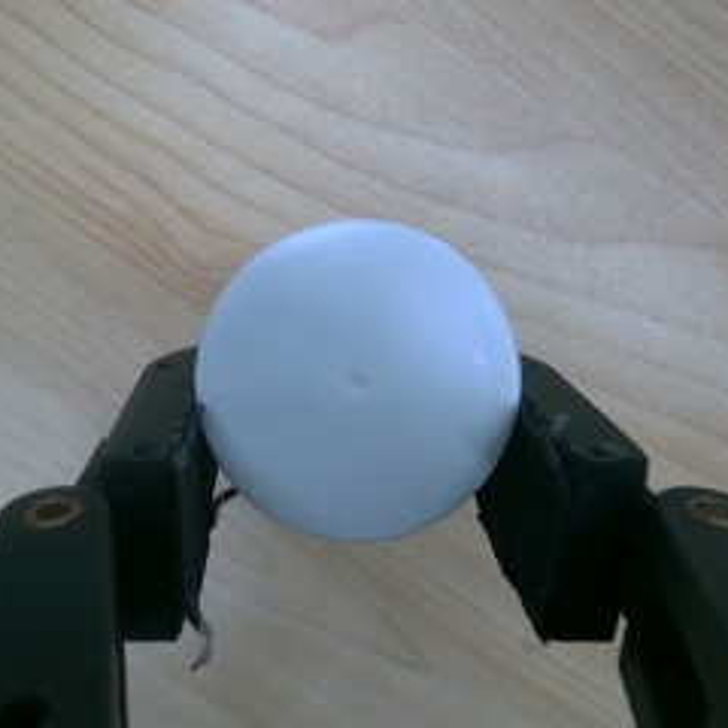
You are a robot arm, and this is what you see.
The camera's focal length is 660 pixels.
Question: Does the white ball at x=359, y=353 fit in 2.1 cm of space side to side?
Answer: nope

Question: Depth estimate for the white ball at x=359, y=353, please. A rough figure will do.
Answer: 8 cm

